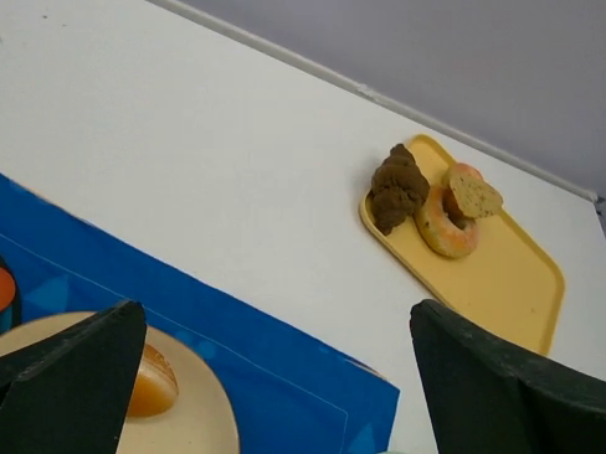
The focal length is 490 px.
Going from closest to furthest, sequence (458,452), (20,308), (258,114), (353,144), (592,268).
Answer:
(458,452) < (20,308) < (258,114) < (353,144) < (592,268)

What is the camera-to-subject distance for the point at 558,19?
0.61 metres

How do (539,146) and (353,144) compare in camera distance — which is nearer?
(353,144)

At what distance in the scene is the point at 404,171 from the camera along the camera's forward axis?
552mm

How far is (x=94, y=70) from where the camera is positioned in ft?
1.55

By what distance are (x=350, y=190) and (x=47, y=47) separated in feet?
1.11

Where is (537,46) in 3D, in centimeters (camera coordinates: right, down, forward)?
(30.6, -23.6, 64.9)

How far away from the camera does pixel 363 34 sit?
0.64m

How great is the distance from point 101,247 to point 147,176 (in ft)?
0.28

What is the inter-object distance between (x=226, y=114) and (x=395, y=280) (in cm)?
25.7

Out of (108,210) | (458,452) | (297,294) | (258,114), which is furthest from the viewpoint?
(258,114)

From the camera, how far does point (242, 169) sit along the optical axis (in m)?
0.50

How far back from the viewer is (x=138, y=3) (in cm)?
54.7

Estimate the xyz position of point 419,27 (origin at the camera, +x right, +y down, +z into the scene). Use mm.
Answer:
(146, -251, 627)

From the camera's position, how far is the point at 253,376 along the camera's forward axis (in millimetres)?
394

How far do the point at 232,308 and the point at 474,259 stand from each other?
34.9cm

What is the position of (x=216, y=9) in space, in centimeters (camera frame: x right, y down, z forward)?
(-10.6, -26.6, 60.6)

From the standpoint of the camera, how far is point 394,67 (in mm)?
678

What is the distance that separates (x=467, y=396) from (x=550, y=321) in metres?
0.61

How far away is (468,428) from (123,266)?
0.34 meters

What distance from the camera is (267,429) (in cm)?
37.9

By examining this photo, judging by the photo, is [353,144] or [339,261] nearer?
[339,261]

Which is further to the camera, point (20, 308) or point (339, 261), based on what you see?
point (339, 261)
